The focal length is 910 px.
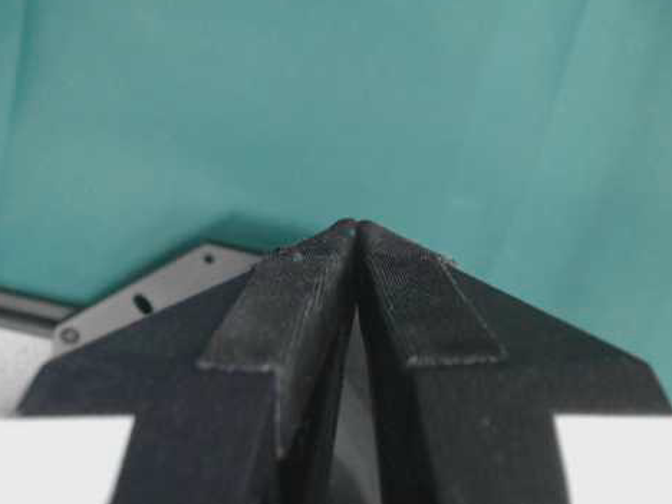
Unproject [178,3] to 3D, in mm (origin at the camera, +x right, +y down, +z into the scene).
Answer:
(-72, -113, 412)

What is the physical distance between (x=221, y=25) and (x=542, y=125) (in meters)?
0.159

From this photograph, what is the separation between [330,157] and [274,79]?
0.152ft

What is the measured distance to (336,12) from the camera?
0.414 meters

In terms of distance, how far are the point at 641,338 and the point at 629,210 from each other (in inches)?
2.86

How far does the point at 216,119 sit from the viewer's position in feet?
1.419

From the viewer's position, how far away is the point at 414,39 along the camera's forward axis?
1.377 ft

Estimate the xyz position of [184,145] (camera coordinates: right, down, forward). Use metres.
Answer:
(-0.073, -0.051, 0.437)

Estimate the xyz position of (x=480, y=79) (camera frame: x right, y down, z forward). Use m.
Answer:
(0.068, -0.081, 0.427)

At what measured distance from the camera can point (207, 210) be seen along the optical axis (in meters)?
0.450

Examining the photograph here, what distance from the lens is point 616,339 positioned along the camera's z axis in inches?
18.99

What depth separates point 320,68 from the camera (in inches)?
16.70

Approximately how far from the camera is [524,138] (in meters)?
0.439

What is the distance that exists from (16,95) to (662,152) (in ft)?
1.020

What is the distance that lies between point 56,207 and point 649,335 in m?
0.310

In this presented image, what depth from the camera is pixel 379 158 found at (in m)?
0.441

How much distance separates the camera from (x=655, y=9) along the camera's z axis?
41.6 cm

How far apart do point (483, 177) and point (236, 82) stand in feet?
0.420
